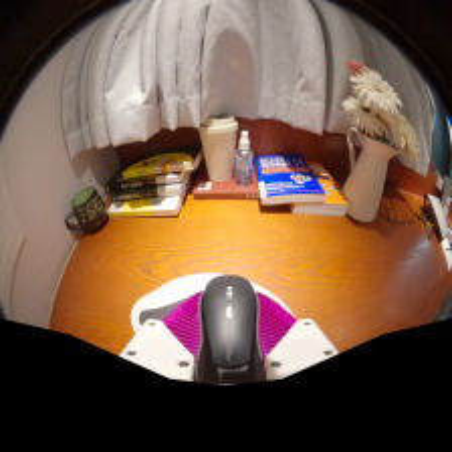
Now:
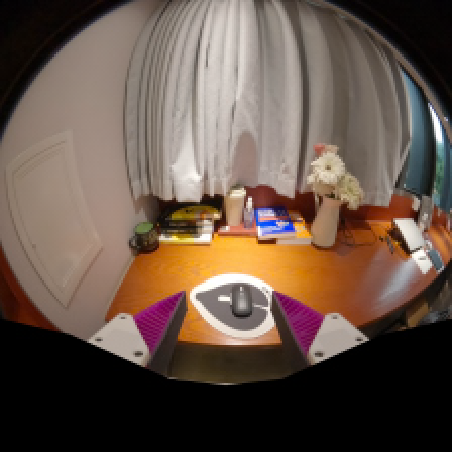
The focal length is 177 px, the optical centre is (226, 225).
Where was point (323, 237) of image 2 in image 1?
[364, 205]
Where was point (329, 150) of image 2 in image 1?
[371, 72]
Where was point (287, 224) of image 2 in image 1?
[309, 180]
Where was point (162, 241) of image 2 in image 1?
[111, 213]
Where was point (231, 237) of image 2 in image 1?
[214, 200]
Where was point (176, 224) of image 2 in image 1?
[128, 186]
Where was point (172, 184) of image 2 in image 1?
[106, 120]
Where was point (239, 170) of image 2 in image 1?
[222, 88]
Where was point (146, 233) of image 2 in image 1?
[82, 204]
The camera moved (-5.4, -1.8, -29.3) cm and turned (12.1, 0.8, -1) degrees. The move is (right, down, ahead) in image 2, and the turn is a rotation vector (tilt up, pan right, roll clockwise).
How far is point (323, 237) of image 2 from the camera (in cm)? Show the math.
In image 1: (364, 205)
Lens distortion: too large to triangulate
Depth ≈ 62.9 cm
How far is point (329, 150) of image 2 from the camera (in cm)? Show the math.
In image 1: (371, 72)
Lens distortion: too large to triangulate
Depth ≈ 48.5 cm
